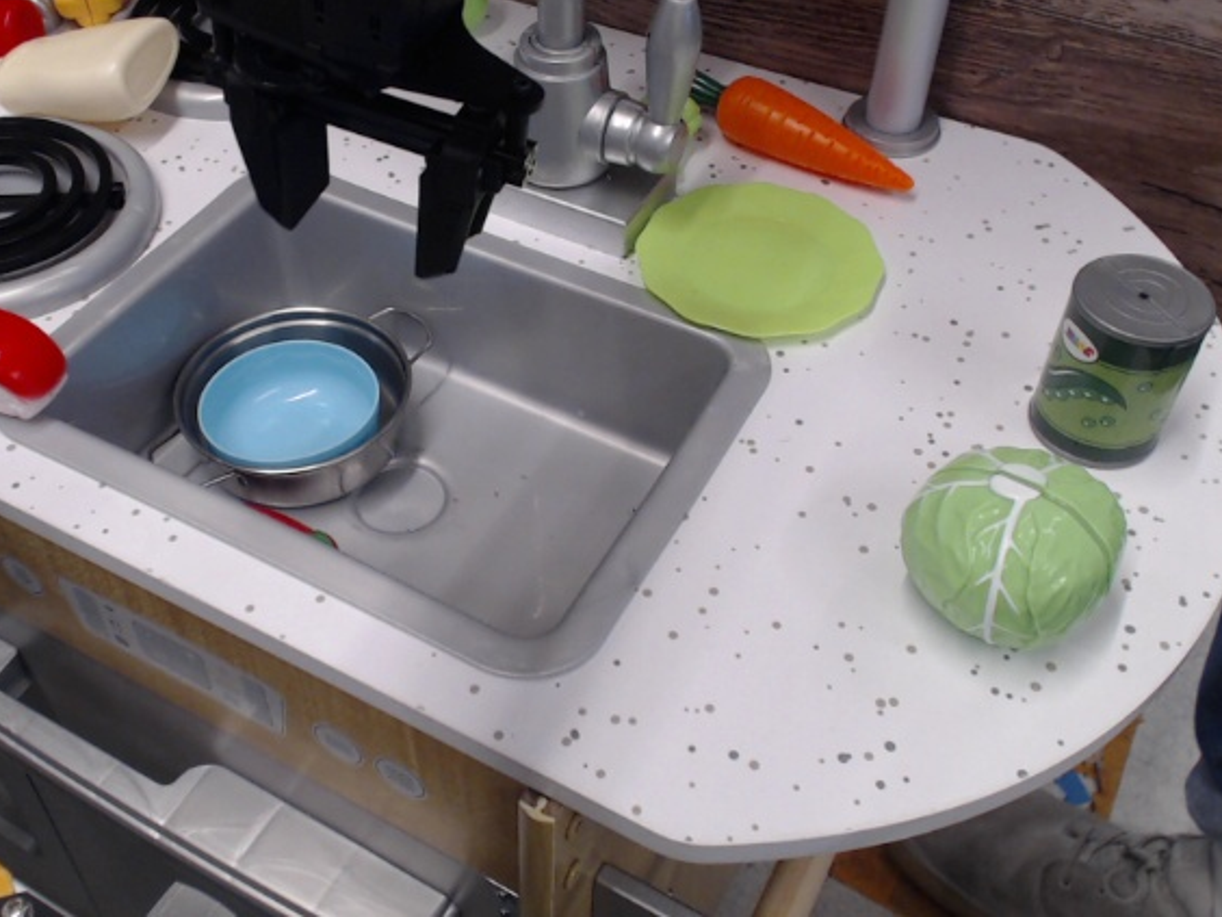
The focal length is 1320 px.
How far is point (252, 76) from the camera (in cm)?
36.8
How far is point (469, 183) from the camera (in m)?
0.362
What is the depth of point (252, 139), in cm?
37.9
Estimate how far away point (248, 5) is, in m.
0.366
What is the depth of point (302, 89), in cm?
37.2
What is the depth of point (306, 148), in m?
0.404
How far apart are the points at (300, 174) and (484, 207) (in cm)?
5.9
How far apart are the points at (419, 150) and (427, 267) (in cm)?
3.7
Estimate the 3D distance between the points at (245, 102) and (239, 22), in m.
0.022
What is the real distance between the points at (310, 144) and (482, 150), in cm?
7.2
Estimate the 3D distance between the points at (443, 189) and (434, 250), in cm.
2.4
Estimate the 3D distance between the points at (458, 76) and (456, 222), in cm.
4.2
